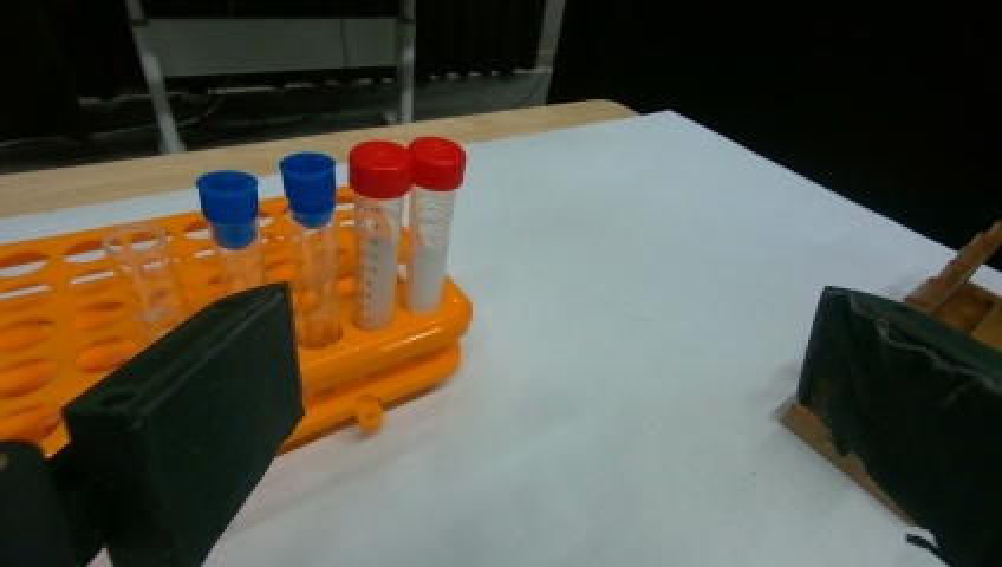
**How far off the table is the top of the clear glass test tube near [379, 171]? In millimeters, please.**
around 121 mm

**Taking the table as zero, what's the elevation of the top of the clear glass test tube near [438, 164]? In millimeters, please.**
around 119 mm

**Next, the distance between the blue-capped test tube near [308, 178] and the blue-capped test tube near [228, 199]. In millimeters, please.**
around 23 mm

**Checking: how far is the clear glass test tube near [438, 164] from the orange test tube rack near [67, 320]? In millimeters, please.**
around 150 mm

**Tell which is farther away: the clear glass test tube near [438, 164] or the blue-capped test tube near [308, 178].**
the clear glass test tube

